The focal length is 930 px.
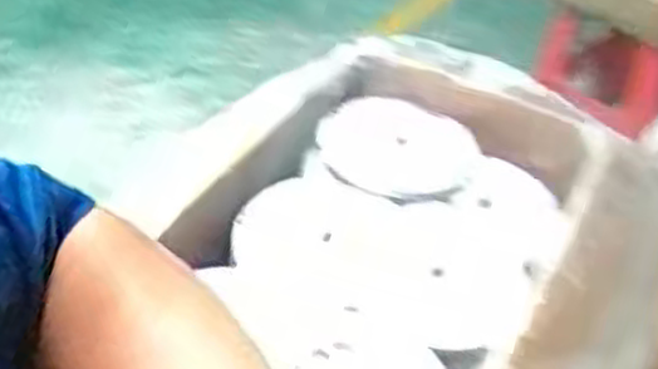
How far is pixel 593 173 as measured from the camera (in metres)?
0.773

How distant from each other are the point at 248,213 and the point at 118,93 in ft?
5.679

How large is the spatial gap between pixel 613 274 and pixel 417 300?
0.148 meters

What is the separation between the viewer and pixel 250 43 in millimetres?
2423

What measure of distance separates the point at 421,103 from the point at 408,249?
19.2 cm

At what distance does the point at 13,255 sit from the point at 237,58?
6.846 ft

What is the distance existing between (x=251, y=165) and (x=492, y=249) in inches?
8.65

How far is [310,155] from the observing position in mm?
800

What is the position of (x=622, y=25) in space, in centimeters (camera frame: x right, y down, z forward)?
(57.6, -31.2, 178.2)

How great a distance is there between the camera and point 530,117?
0.833 meters

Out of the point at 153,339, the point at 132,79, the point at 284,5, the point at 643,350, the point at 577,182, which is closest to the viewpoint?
the point at 153,339

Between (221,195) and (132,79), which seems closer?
(221,195)

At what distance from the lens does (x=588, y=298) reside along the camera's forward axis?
0.673 m

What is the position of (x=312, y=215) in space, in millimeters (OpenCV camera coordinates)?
(-14, 25, 751)

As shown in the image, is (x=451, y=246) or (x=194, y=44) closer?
(x=451, y=246)

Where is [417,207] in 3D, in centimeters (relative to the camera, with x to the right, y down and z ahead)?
(7.4, 1.9, 76.7)

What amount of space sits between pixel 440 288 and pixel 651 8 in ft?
3.893

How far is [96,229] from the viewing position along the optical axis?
37.8cm

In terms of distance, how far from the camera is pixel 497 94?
2.765 ft

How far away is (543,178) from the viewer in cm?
81.6

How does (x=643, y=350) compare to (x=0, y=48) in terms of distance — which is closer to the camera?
(x=643, y=350)

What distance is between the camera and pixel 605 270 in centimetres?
68.7

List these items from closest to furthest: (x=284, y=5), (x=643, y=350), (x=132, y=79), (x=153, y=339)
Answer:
(x=153, y=339) < (x=643, y=350) < (x=132, y=79) < (x=284, y=5)
